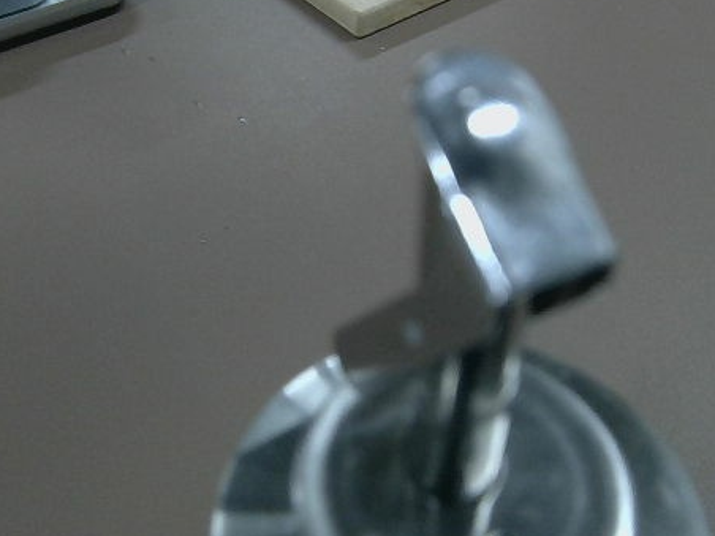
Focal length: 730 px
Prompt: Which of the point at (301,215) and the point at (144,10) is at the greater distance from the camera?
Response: The point at (144,10)

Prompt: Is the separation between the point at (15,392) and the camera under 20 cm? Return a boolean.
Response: False

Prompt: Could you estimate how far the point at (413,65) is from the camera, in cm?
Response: 41.5 cm

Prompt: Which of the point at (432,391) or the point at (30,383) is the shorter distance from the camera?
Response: The point at (432,391)

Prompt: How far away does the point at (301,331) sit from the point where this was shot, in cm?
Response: 29.5 cm

